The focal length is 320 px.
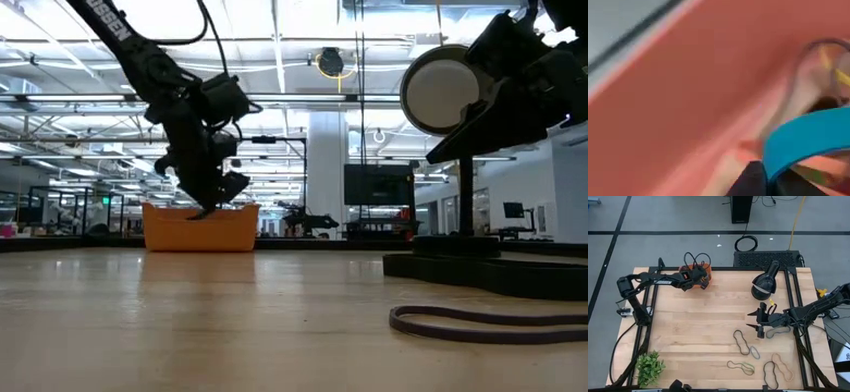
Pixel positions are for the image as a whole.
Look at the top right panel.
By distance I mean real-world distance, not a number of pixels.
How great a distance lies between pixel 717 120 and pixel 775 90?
38mm

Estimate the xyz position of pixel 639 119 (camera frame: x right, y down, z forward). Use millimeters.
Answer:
(-40, 11, 161)

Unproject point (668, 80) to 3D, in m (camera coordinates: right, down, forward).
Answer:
(-0.025, -0.008, 0.157)

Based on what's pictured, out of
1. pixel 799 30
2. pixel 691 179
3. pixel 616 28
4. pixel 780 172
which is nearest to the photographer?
pixel 780 172

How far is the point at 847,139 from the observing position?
3.36 inches

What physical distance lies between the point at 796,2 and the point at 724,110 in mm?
70

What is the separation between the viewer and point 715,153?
0.190m

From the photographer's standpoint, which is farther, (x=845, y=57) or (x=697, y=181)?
(x=697, y=181)

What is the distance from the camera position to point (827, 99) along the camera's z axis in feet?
0.539

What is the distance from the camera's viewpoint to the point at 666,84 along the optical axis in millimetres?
158

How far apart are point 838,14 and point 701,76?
2.89 inches

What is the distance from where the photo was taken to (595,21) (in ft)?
5.575

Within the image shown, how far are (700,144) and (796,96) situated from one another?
0.063 metres

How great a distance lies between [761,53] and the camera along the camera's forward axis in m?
0.174

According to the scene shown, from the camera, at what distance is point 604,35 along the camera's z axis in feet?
5.324

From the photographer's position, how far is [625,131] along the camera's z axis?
161 mm

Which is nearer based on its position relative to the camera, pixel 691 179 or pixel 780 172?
pixel 780 172

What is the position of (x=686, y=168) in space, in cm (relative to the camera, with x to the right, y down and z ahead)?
(-1.9, 4.3, 19.3)

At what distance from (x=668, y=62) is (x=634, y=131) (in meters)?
0.041

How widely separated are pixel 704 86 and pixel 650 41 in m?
0.039

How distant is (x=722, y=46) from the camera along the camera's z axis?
16.1 cm

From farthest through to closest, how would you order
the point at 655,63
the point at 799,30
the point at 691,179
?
the point at 691,179 > the point at 799,30 > the point at 655,63

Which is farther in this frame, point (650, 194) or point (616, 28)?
point (616, 28)
